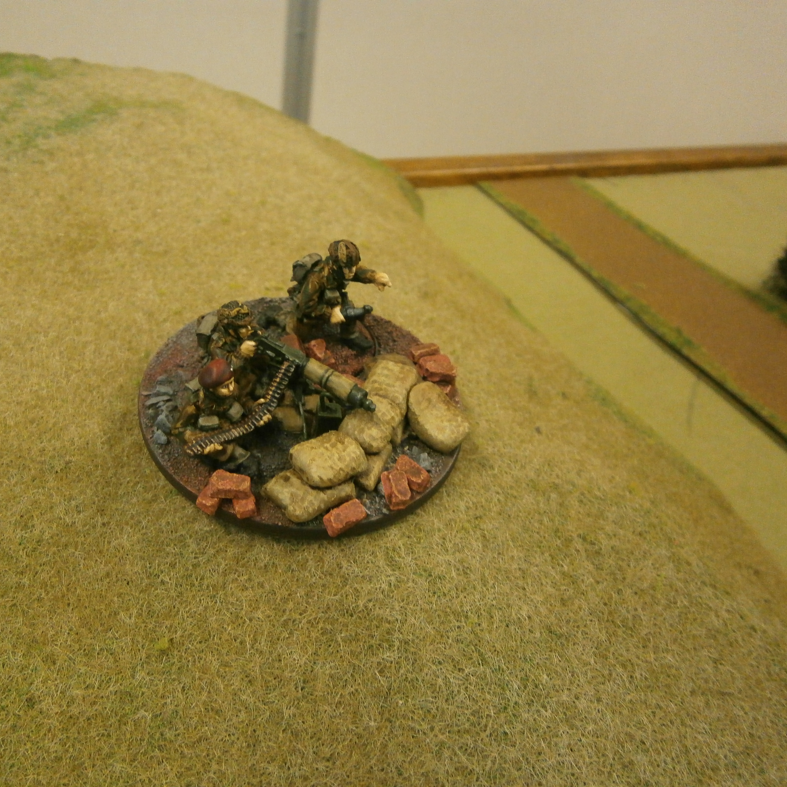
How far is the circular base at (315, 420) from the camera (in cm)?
14.7
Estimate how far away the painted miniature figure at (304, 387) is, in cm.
14.0
